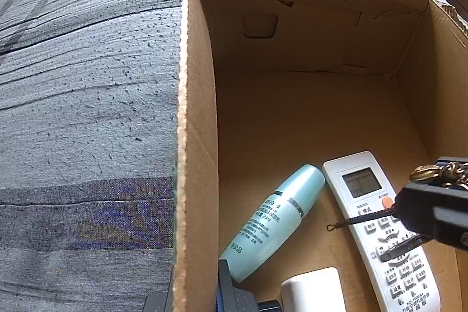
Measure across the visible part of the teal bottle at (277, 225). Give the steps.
Physical size ~ 2.5 cm
Edges: (258, 207), (289, 236)
Apparent size = sqrt((289 - 258)**2 + (236 - 207)**2) = 42 px
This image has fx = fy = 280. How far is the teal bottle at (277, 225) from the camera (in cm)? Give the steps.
Distance = focal length * physical size / apparent size = 280 * 2.5 / 42 = 16.7 cm
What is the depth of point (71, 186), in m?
0.204
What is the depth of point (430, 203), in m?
0.074
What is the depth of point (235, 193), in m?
0.190
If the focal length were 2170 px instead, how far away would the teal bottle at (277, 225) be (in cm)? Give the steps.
Distance = focal length * physical size / apparent size = 2170 * 2.5 / 42 = 129.2 cm
